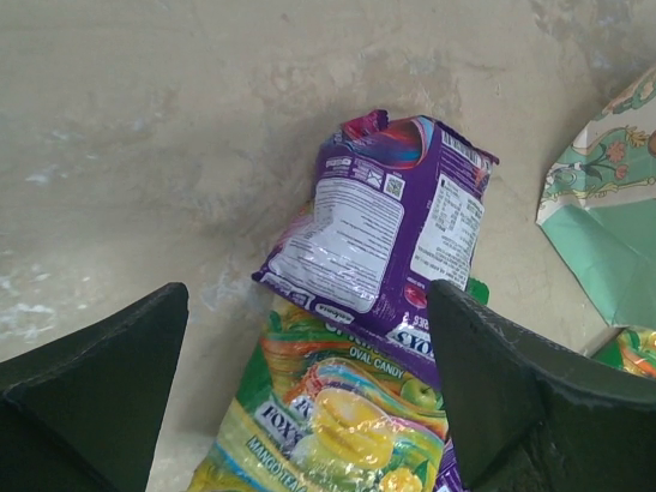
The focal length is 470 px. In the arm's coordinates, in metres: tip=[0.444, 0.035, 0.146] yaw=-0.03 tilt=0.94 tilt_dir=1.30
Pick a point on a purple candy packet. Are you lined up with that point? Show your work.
Purple candy packet: at (389, 223)
Where the gripper would land if lowered straight down: (257, 275)
Error right in the image ≈ 0.068 m
Error up in the image ≈ 0.026 m
Image right, in the arm's axes = (cos(yaw), sin(yaw)) = (cos(-0.03), sin(-0.03)) = (1.000, -0.030)
Image up, in the arm's axes = (-sin(yaw), cos(yaw)) = (0.030, 1.000)
Move = error right · image right + error up · image up = 0.068 · (1.000, -0.030) + 0.026 · (0.030, 1.000) = (0.069, 0.024) m
New position = tip + move = (0.444, 0.035) + (0.069, 0.024) = (0.513, 0.059) m
Distance to move = √(0.069² + 0.024²) = 0.073 m
Lined up (within 0.02 m)? 0.073 ≥ 0.02, so no
